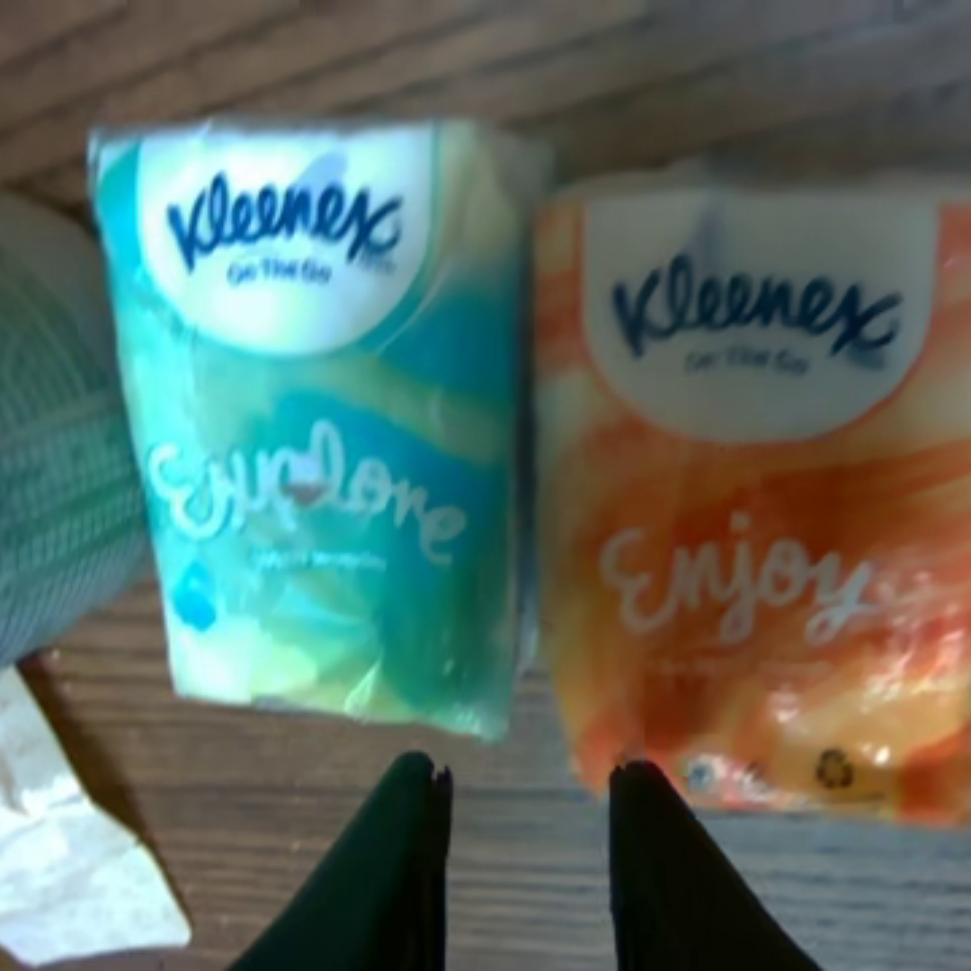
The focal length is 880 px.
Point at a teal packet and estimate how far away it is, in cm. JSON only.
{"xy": [316, 244], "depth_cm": 9.7}
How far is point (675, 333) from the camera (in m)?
0.09
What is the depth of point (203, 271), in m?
0.10
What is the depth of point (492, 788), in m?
0.15
